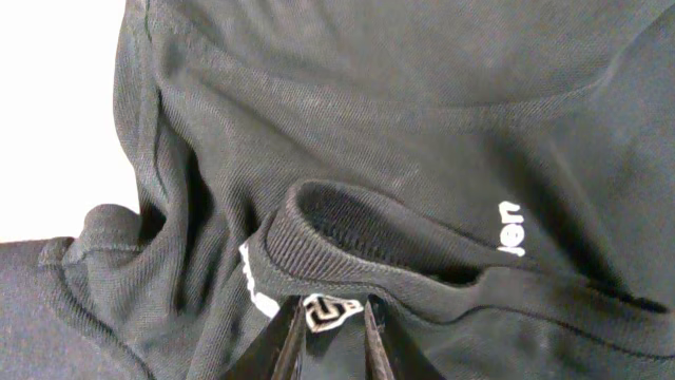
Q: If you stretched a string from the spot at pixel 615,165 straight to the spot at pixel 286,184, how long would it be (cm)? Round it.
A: about 12 centimetres
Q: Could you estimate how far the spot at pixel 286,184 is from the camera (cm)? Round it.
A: about 12 centimetres
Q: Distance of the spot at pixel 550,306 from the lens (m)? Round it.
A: about 0.12 metres
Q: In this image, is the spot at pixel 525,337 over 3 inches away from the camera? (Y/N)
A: Y
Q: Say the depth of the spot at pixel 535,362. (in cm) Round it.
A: about 13 centimetres
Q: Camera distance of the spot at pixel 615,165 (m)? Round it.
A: about 0.13 metres
